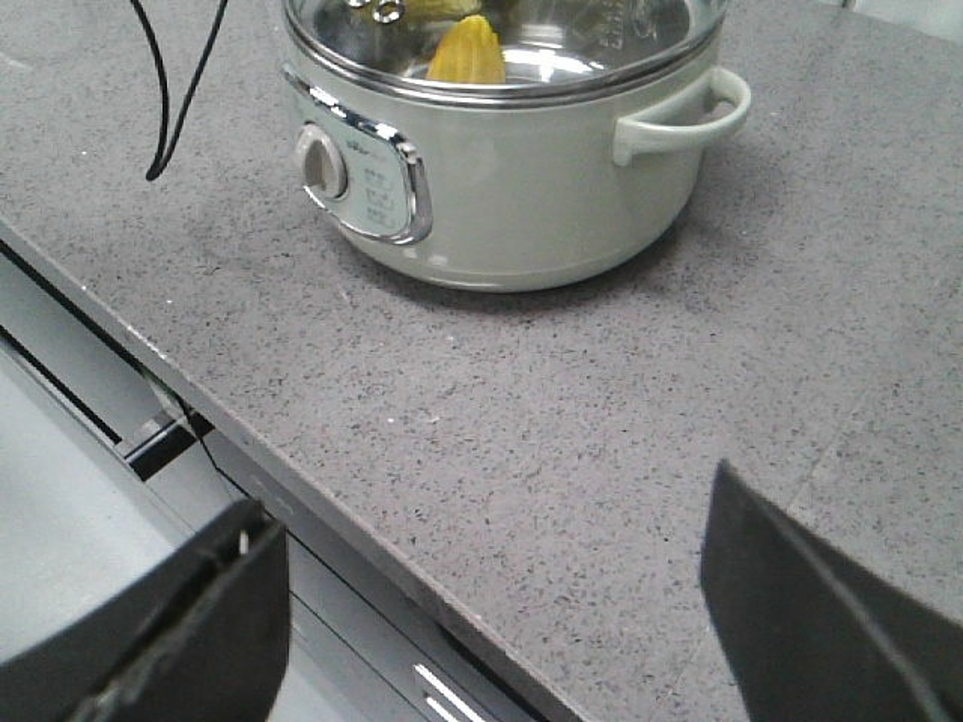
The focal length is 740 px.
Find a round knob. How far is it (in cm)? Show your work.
Location: (319, 158)
Endpoints: (308, 123), (332, 199)
Apparent span = √((332 − 308)² + (199 − 123)²) = 80 px
Real span ≈ 4.0 cm
Depth = focal length × real span / apparent span = 740 × 4.0 / 80 = 37.0 cm
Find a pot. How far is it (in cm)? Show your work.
Location: (530, 181)
Endpoints: (295, 145), (706, 145)
Apparent span = 706 − 295 = 411 px
Real span ≈ 19.9 cm
Depth = focal length × real span / apparent span = 740 × 19.9 / 411 = 35.8 cm
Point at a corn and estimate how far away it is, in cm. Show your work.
Location: (470, 51)
Endpoints: (437, 49), (500, 49)
Apparent span = 500 − 437 = 63 px
Real span ≈ 3.8 cm
Depth = focal length × real span / apparent span = 740 × 3.8 / 63 = 44.6 cm
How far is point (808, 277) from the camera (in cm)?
44.5
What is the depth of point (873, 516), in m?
0.341
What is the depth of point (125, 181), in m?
0.516
